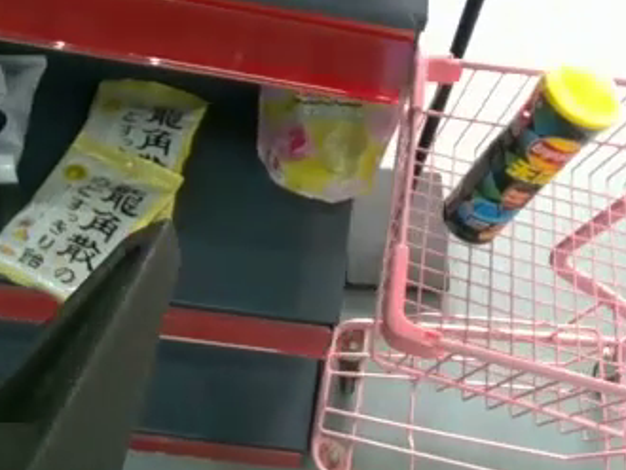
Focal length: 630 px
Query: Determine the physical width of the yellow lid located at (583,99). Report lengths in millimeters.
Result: About 64 mm, judging by the image.
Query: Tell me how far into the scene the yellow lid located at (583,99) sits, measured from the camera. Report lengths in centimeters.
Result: Maybe 48.1 cm.
